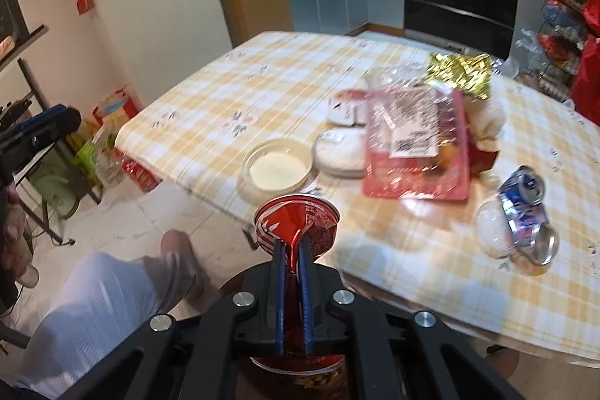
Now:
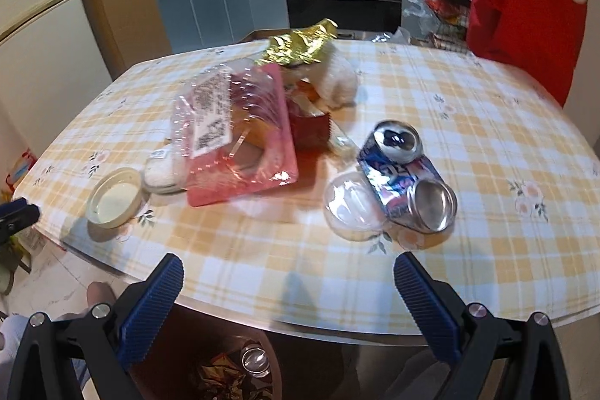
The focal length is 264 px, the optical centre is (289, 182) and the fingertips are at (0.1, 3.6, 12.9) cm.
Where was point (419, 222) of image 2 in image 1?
[534, 255]
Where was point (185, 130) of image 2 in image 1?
[382, 128]
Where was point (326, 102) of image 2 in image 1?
[478, 132]
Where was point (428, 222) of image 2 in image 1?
[539, 256]
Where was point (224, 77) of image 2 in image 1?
[429, 94]
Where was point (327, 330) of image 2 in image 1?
[461, 322]
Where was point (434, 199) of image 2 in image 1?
[546, 240]
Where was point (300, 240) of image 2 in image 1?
[455, 247]
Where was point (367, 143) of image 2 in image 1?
[509, 181]
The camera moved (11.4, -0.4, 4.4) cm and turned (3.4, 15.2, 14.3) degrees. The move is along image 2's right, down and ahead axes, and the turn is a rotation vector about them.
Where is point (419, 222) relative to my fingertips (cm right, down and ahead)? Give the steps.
Same point in image 1: (534, 255)
Lens distortion: too large to triangulate
Depth ≈ 20.0 cm
Right of the camera ≈ 10.9 cm
Down from the camera ≈ 3.4 cm
From the fingertips = (right, down, depth) - fingertips = (10.9, 3.4, 20.0) - (0.1, 3.6, 12.9) = (10.8, -0.2, 7.1) cm
Between the fingers? no
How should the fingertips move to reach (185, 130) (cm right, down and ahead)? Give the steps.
Same point in image 1: (382, 128)
Lens distortion: too large to triangulate
Depth ≈ 24.3 cm
Right of the camera ≈ -10.4 cm
Down from the camera ≈ -5.2 cm
From the fingertips = (right, down, depth) - fingertips = (-10.4, -5.2, 24.3) - (0.1, 3.6, 12.9) = (-10.5, -8.8, 11.4) cm
Between the fingers? no
